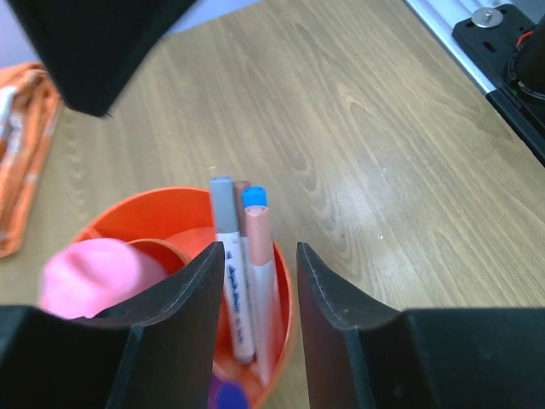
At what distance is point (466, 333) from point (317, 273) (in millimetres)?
73

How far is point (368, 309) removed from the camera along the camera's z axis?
0.248 ft

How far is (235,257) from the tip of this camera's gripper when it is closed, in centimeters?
4.1

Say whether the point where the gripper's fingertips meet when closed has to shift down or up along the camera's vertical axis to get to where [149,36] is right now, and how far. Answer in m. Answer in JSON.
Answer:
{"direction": "up", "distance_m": 0.065}

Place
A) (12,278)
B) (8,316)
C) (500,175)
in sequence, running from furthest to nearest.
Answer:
(12,278) > (500,175) > (8,316)

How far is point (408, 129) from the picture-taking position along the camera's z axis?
31.7cm

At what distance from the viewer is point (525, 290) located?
9.80 inches

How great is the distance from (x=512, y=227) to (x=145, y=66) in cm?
41.7

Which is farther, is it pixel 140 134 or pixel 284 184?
pixel 140 134

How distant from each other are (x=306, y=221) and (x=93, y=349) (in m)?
0.25

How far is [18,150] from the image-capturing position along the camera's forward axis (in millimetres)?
343

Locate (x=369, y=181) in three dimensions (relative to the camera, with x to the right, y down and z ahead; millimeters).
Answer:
(85, -25, 301)

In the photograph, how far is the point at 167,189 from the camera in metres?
0.21

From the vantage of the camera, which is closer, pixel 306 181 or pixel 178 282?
pixel 178 282

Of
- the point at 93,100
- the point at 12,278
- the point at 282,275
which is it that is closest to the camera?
the point at 93,100

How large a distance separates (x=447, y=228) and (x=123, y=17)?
0.27 meters

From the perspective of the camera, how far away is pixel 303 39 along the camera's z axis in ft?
1.25

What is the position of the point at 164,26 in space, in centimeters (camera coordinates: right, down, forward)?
(-2.9, -4.8, 8.7)

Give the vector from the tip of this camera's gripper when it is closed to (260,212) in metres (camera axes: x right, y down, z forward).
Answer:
(-0.001, -0.017, 0.019)

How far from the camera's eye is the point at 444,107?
0.32m

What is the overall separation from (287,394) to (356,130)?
238mm

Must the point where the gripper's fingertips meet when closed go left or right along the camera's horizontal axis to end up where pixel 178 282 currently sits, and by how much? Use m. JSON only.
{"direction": "left", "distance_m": 0.022}

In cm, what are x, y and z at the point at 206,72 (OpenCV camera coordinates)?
(-7.8, -15.7, 38.1)

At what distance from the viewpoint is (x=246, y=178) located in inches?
12.57

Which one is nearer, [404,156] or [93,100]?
[93,100]

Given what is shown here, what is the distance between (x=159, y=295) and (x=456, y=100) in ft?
1.11

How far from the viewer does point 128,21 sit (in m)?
0.08
